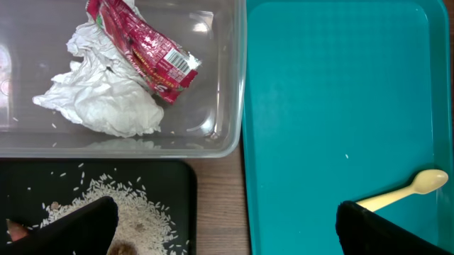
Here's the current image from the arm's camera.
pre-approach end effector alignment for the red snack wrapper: 7.0 centimetres to the left / 2.1 centimetres up.
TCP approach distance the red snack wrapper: 19.5 centimetres.
